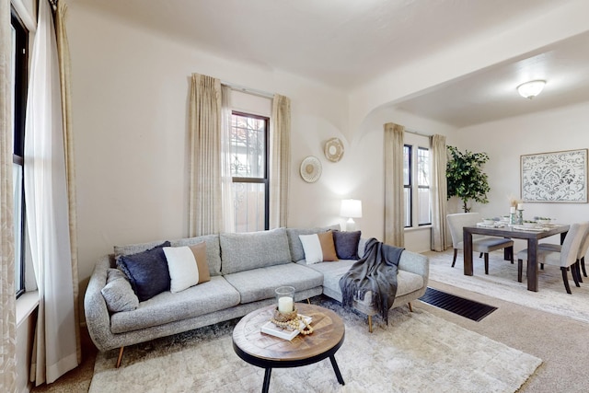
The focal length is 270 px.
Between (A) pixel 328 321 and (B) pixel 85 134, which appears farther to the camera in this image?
(B) pixel 85 134

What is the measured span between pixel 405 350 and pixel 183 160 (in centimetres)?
286

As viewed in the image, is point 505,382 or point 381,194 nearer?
point 505,382

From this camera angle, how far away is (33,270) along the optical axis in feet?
6.59

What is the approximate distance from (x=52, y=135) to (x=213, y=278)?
1.76 meters

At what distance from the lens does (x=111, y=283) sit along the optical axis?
194cm

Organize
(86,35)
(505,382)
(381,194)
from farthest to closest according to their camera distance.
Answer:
(381,194)
(86,35)
(505,382)

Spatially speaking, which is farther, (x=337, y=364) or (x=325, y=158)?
(x=325, y=158)

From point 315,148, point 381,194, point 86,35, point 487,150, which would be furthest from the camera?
point 487,150

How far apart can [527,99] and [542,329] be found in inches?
155

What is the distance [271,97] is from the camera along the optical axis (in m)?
3.62

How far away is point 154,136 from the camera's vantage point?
2861 mm

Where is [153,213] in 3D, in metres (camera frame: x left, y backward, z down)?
(1.52, -2.87, 0.18)

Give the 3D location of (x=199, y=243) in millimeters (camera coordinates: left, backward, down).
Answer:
(991, -2768, 489)

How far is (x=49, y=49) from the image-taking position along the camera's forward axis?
6.26ft

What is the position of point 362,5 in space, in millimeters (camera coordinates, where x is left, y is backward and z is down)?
(-590, -2318, -1669)

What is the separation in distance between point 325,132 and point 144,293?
3225 millimetres

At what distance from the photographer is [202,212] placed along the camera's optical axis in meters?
3.04

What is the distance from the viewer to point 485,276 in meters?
4.07

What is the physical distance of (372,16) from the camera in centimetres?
247

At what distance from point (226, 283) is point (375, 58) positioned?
3.11 m

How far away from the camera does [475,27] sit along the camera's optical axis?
2.61 metres

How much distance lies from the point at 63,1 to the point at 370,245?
362 centimetres
